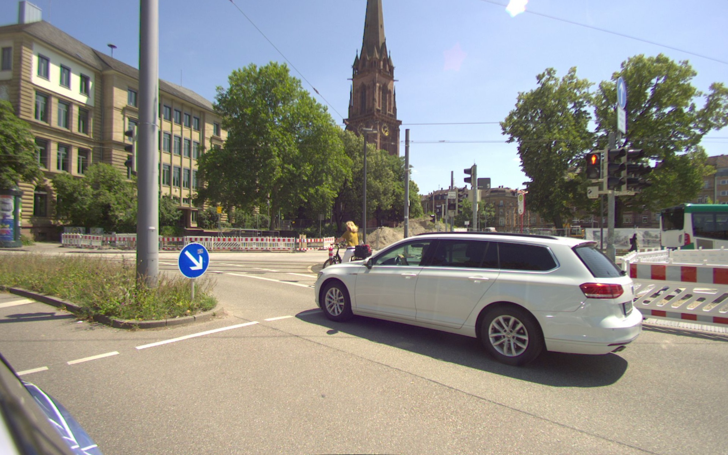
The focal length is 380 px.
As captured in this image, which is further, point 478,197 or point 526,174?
point 526,174

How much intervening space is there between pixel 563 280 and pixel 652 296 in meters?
0.73

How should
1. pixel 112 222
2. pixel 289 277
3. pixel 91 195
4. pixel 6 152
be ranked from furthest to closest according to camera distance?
pixel 91 195 → pixel 112 222 → pixel 6 152 → pixel 289 277

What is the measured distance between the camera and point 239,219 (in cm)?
6205

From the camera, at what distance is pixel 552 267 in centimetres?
399

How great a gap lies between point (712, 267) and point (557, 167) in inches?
1549

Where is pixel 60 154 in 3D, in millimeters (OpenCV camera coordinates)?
(-31571, -7423, 40125)

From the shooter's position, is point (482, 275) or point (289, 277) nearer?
point (482, 275)

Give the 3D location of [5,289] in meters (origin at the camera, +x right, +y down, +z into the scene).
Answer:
(-8.03, 1.40, 8.61)

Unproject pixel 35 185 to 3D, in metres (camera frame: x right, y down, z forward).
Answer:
(-31.56, -3.82, 37.02)

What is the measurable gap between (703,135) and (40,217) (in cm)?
6867

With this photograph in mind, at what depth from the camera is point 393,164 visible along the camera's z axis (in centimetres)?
7958

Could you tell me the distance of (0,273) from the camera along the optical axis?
30.9ft

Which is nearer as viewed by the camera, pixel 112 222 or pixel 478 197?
pixel 478 197

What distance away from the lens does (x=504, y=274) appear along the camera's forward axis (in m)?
4.28

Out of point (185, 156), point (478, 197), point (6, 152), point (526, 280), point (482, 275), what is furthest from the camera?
point (185, 156)

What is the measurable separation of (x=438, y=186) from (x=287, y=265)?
842cm

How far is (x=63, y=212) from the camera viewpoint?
37596 mm

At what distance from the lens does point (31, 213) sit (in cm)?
3664

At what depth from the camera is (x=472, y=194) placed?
11662mm

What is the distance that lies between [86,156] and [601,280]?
5245 cm

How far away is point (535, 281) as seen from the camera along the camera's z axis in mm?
4029

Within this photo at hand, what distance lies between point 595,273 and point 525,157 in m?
45.0
